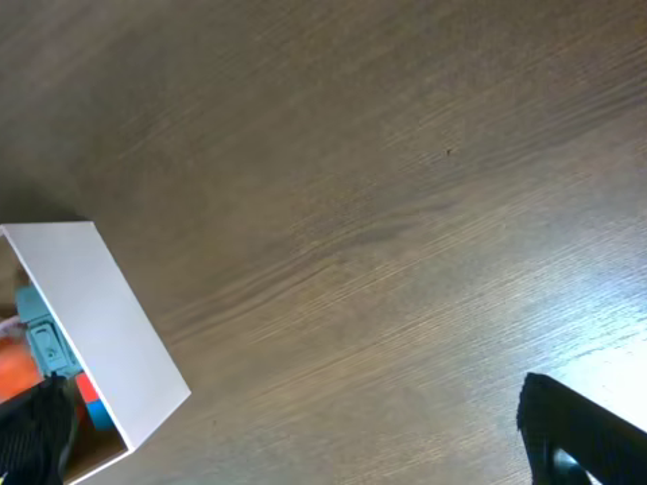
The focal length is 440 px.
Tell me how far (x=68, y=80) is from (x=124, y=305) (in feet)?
0.71

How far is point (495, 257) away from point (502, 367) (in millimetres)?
89

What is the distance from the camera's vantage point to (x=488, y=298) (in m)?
0.36

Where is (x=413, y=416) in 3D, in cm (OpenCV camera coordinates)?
(7.4, 14.7, 37.4)

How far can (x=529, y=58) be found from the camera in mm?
349

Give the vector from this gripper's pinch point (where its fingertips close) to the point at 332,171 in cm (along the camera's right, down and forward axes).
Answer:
(1.5, -9.4, 27.4)

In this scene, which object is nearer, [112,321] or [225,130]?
[112,321]

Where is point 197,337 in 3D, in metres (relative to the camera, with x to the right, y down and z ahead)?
(-0.115, 0.086, 0.389)

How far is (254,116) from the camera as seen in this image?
1.221 ft

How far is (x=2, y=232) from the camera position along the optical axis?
0.970 feet

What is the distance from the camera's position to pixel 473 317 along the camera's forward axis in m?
0.36

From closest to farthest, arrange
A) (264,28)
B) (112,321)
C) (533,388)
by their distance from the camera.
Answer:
1. (533,388)
2. (112,321)
3. (264,28)

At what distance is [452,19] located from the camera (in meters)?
0.35

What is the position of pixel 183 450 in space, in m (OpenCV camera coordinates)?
(-0.130, 0.194, 0.397)

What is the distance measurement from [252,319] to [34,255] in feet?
0.59

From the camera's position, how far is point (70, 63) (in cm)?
38.5

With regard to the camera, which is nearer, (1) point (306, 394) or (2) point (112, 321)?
(2) point (112, 321)

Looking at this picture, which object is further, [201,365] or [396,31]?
[201,365]

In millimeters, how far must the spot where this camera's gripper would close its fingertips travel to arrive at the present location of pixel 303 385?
302

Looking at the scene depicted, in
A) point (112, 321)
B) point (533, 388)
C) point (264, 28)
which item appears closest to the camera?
point (533, 388)

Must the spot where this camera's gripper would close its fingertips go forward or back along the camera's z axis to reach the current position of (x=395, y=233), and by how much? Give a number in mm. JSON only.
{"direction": "forward", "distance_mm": 272}

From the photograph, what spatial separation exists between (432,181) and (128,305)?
0.28m

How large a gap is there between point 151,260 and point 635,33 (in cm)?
42.6

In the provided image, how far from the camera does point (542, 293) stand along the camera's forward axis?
35.8 centimetres

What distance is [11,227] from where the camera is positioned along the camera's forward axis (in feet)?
0.97

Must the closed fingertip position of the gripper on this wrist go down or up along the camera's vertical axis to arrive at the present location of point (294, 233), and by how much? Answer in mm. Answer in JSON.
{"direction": "up", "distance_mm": 42}

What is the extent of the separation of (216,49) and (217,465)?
374 mm
